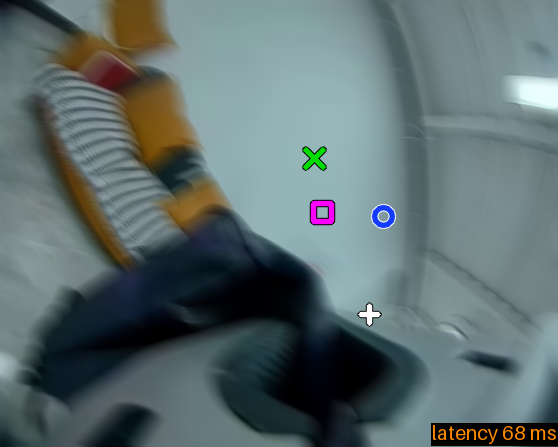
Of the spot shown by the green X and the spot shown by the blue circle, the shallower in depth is the spot shown by the green X.
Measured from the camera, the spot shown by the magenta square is 5 ft away.
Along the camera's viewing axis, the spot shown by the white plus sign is 9 ft out.
